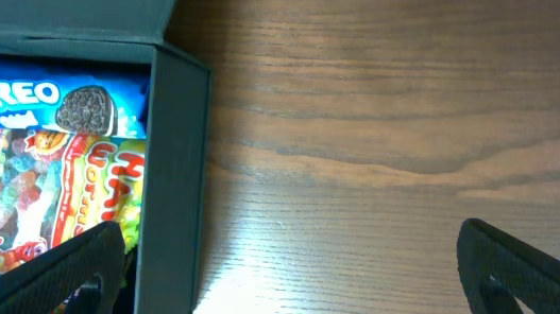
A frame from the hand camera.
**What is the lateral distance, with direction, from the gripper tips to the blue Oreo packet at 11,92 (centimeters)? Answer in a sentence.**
Centering the tool tip on the blue Oreo packet at 11,92 calls for a sideways translation of 17.6 cm left.

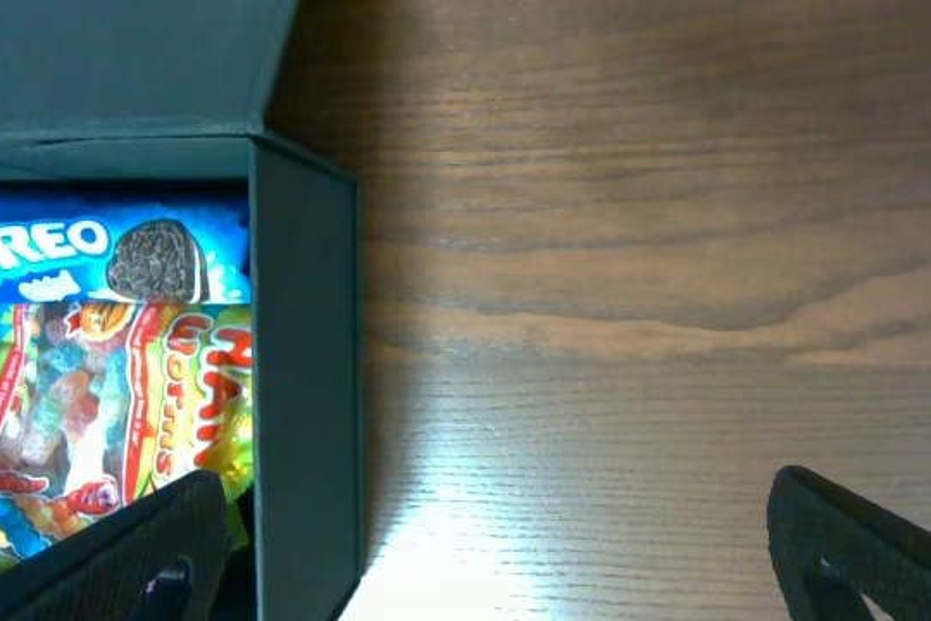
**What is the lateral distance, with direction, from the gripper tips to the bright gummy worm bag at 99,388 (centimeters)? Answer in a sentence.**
Centering the tool tip on the bright gummy worm bag at 99,388 calls for a sideways translation of 16.4 cm left.

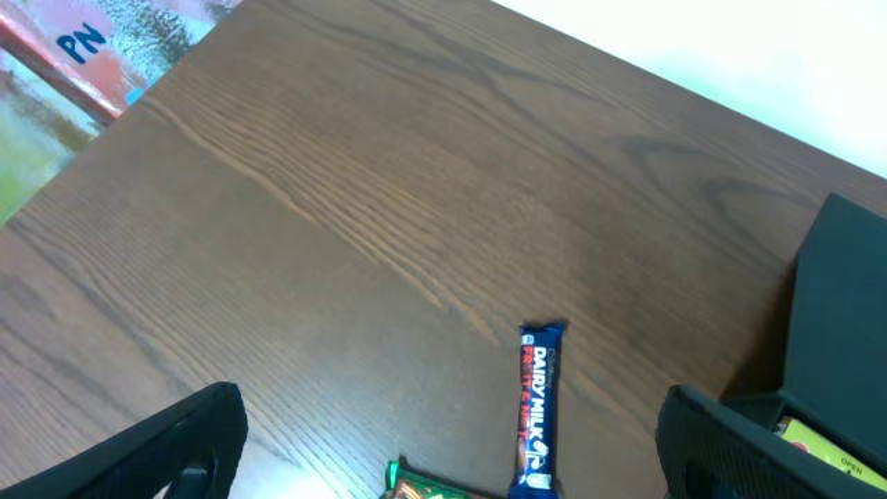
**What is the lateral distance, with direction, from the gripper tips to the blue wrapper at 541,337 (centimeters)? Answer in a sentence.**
Centering the tool tip on the blue wrapper at 541,337 calls for a sideways translation of 8.1 cm right.

